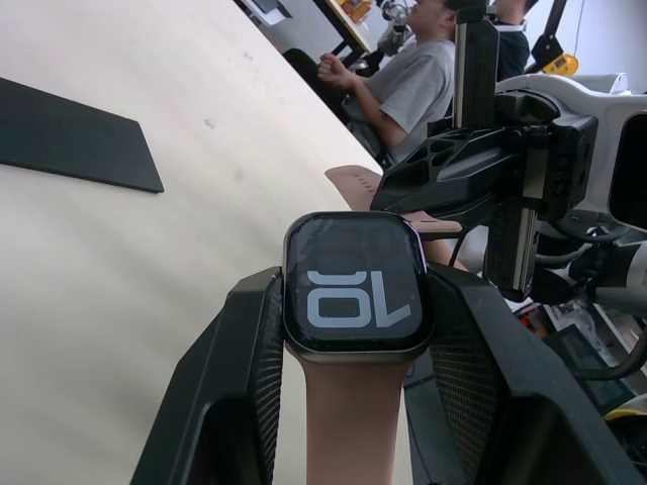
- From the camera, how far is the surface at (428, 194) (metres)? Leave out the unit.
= 0.117
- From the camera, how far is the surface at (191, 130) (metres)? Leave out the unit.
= 0.323
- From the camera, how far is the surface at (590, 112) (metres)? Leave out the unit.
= 0.147
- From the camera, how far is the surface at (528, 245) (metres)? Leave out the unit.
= 0.168
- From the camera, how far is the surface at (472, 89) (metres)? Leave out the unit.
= 0.152
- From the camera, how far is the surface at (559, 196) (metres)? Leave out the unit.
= 0.145
